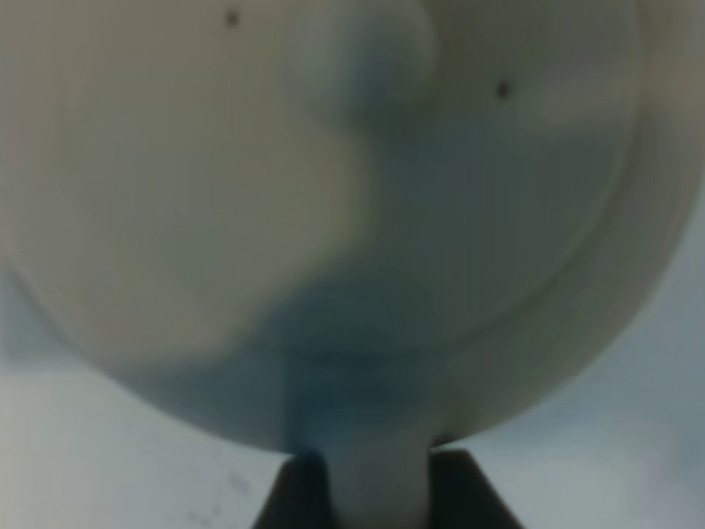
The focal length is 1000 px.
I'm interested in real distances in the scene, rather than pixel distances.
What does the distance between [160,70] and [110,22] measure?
0.033ft

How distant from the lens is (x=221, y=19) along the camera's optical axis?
147mm

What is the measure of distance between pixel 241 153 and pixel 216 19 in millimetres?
20

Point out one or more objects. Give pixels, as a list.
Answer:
- knobbed lid [361, 45]

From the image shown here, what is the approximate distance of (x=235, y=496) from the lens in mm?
183

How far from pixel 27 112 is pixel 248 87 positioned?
0.035 meters

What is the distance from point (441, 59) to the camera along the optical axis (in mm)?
151

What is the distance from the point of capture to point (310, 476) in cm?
10.8

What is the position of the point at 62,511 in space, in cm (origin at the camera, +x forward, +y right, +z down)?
(17.9, -5.2, 4.4)

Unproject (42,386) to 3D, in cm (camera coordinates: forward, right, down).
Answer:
(17.4, -5.4, 2.1)

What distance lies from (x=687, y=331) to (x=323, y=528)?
0.112 metres

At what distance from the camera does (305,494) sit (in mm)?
104

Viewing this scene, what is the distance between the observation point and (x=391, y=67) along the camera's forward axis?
150 millimetres

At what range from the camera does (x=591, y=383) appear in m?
0.186

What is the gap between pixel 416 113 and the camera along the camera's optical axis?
15.2 centimetres
